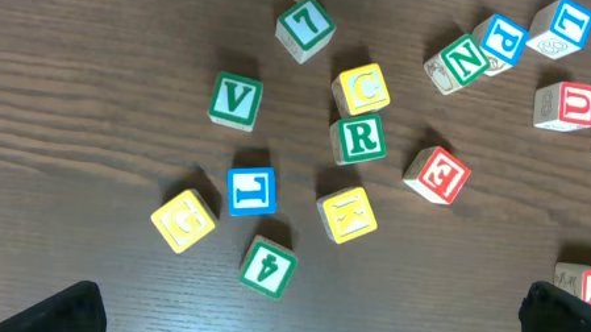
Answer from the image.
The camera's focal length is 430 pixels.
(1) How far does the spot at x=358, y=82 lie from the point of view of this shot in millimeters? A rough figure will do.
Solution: 289 millimetres
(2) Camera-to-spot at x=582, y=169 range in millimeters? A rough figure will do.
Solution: 335 millimetres
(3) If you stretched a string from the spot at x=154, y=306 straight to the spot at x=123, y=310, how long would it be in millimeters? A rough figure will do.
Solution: 21 millimetres
